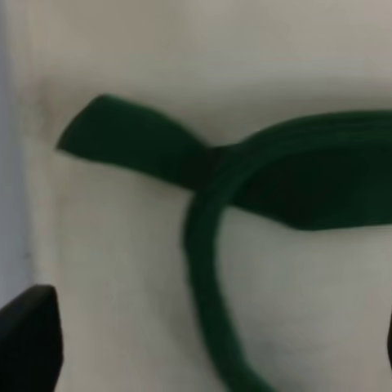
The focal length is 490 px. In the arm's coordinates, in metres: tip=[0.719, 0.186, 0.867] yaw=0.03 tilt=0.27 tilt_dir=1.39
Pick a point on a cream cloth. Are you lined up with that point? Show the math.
Cream cloth: at (127, 270)
Going straight down, the gripper lands at: (203, 223)
Gap right in the picture ≈ -0.040 m
Gap up in the picture ≈ -0.026 m
Picture right, in the arm's axes = (cos(yaw), sin(yaw)) = (cos(0.03), sin(0.03)) = (1.000, 0.030)
Picture up, in the arm's axes = (-sin(yaw), cos(yaw)) = (-0.030, 1.000)
Move = gap right × picture right + gap up × picture up = -0.040 × (1.000, 0.030) + (-0.026) × (-0.030, 1.000) = (-0.039, -0.027) m
Goal = tip + move = (0.719, 0.186) + (-0.039, -0.027) = (0.680, 0.159) m
Distance to move = √((-0.039)² + (-0.027)²) = 0.047 m
Lined up (within 0.02 m)? 0.047 ≥ 0.02, so no
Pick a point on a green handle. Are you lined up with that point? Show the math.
Green handle: at (338, 167)
Going straight down, the gripper lands at: (203, 223)
Gap right in the picture ≈ 0.065 m
Gap up in the picture ≈ 0.028 m
Picture right, in the arm's axes = (cos(yaw), sin(yaw)) = (cos(0.03), sin(0.03)) = (1.000, 0.030)
Picture up, in the arm's axes = (-sin(yaw), cos(yaw)) = (-0.030, 1.000)
Move = gap right × picture right + gap up × picture up = 0.065 × (1.000, 0.030) + 0.028 × (-0.030, 1.000) = (0.064, 0.030) m
Goal = tip + move = (0.719, 0.186) + (0.064, 0.030) = (0.783, 0.216) m
Distance to move = √(0.064² + 0.030²) = 0.071 m
Lined up (within 0.02 m)? 0.071 ≥ 0.02, so no
